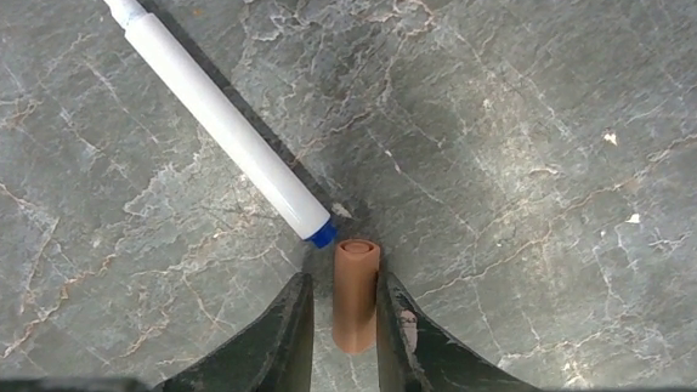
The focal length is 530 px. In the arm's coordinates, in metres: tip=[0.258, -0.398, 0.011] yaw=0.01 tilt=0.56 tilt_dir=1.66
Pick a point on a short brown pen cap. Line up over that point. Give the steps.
Short brown pen cap: at (356, 296)
Where the gripper would land: (344, 284)
Offset right in the image ≈ 0.004 m
Offset up in the image ≈ 0.001 m
Image right, in the arm's axes = (cos(yaw), sin(yaw)) = (cos(0.01), sin(0.01)) = (1.000, 0.010)
Image up, in the arm's axes = (-sin(yaw), cos(yaw)) = (-0.010, 1.000)
Move = offset right × image right + offset up × image up = 0.004 × (1.000, 0.010) + 0.001 × (-0.010, 1.000) = (0.004, 0.001) m
Target = tip + move = (0.258, -0.398) + (0.004, 0.001) = (0.262, -0.397) m
Length of the move = √(0.004² + 0.001²) = 0.004 m
Lined up before moving (within 0.02 m)? 0.004 < 0.02, so yes
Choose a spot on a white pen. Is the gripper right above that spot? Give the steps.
White pen: at (209, 108)
Where the gripper would land: (344, 284)
Offset right in the image ≈ -0.031 m
Offset up in the image ≈ 0.050 m
Image right, in the arm's axes = (cos(yaw), sin(yaw)) = (cos(0.01), sin(0.01)) = (1.000, 0.010)
Image up, in the arm's axes = (-sin(yaw), cos(yaw)) = (-0.010, 1.000)
Move = offset right × image right + offset up × image up = -0.031 × (1.000, 0.010) + 0.050 × (-0.010, 1.000) = (-0.032, 0.050) m
Target = tip + move = (0.258, -0.398) + (-0.032, 0.050) = (0.226, -0.348) m
Length of the move = √((-0.032)² + 0.050²) = 0.059 m
Lined up (within 0.02 m)? 0.059 ≥ 0.02, so no
